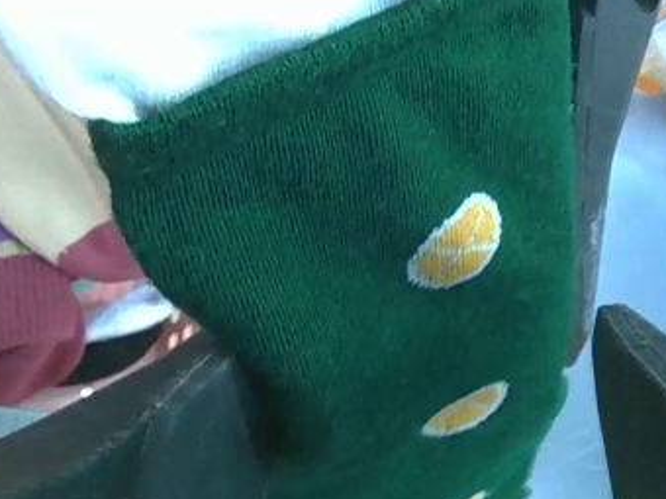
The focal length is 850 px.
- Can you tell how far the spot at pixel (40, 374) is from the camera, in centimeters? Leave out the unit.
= 39.8
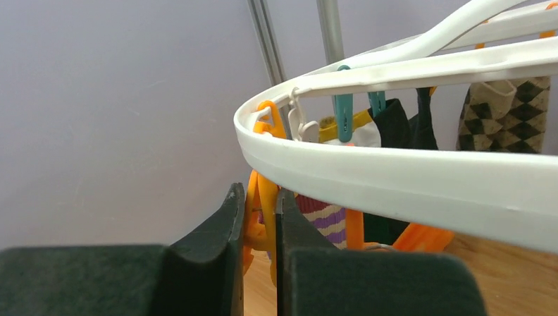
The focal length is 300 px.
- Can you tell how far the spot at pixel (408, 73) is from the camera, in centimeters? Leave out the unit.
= 15.8
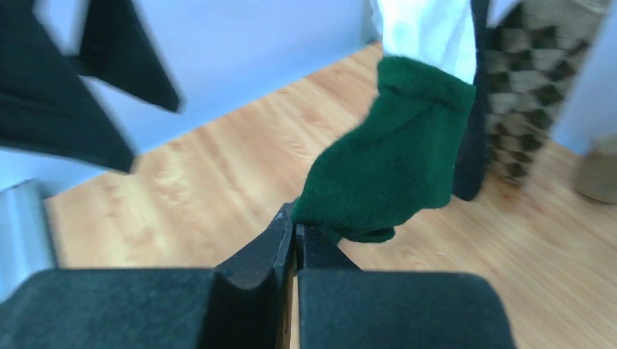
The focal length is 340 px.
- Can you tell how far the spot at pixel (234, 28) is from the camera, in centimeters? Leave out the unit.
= 58.5
